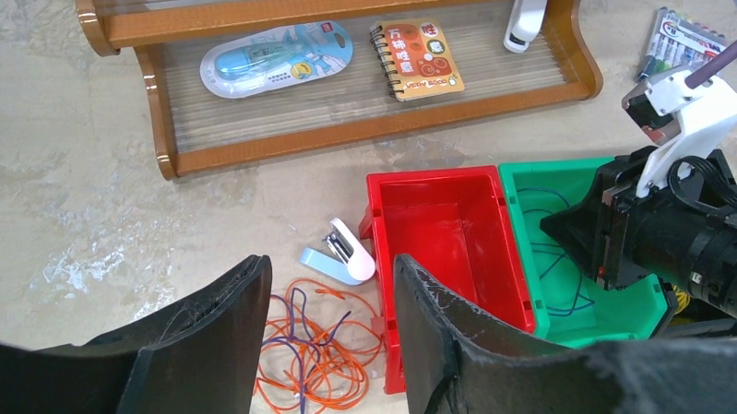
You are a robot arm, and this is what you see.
If I pad the canvas so the green bin seen at <611, 314> ends up centred, which side needs no padding, right or left? left
Relative to the notebook, which way, left or right in the camera view, is the gripper's sideways misalignment? left
